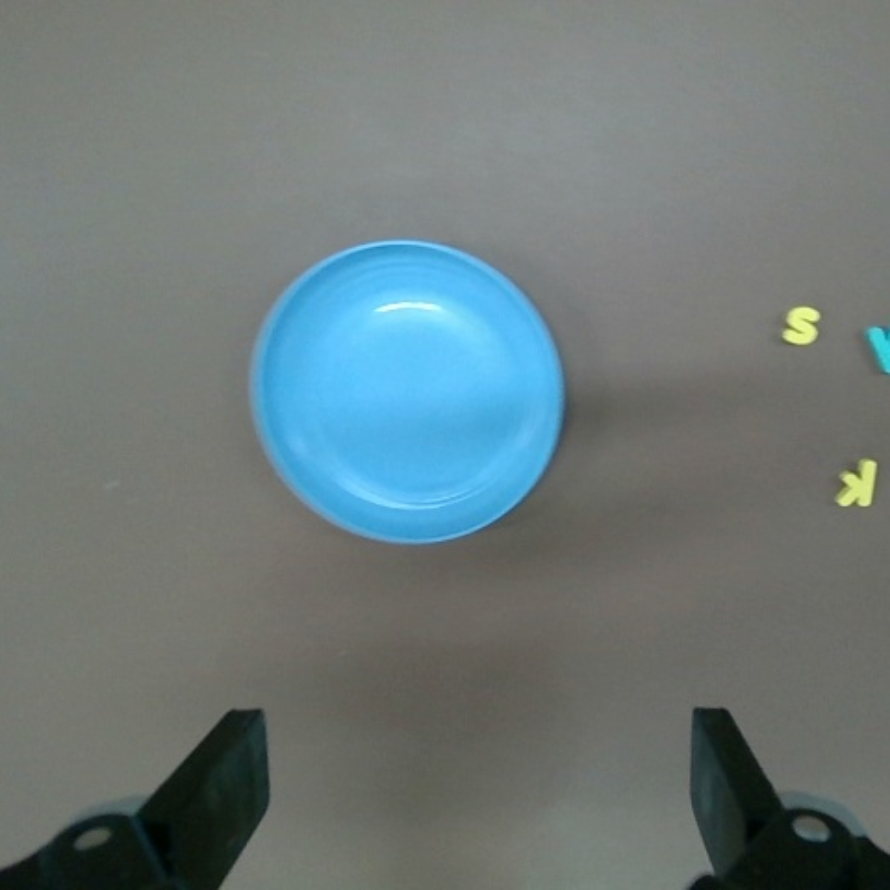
Still short of the blue plate at [406, 381] after the jaws advance 66 centimetres straight ahead?
Options: No | Yes
-> No
Would the jaws have to travel up or down in the wrist-cam image to be aimed directly at the blue plate at [406, 381]?
Options: down | up
-> up
Tell me whether the blue plate at [406, 381] is left or right of the end effector.
Options: left | right
-> left
